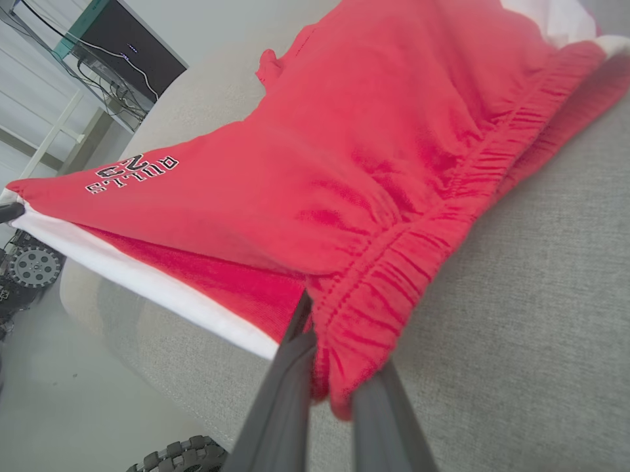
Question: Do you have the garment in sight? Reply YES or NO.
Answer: YES

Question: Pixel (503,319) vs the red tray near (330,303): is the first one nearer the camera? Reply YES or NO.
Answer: I can't see the red tray here.

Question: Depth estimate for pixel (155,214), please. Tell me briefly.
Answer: The camera depth at pixel (155,214) is 7.5 inches.

